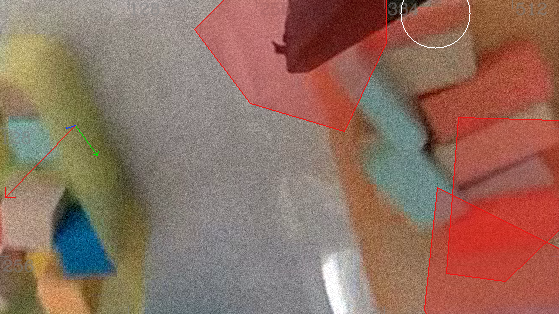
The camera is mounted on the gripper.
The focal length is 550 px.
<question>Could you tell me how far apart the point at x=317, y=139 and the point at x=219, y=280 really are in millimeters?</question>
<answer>142 millimetres</answer>
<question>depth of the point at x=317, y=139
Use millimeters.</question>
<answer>335 millimetres</answer>
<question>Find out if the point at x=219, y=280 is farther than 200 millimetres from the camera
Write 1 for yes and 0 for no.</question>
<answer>1</answer>
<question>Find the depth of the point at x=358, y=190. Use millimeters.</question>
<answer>312 millimetres</answer>
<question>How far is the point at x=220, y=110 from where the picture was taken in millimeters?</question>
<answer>322 millimetres</answer>
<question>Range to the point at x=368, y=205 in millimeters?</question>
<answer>336 millimetres</answer>
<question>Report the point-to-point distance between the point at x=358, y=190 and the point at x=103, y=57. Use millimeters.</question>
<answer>160 millimetres</answer>
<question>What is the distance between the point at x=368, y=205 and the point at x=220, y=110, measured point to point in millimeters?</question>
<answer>103 millimetres</answer>
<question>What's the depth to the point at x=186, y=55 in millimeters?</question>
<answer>302 millimetres</answer>
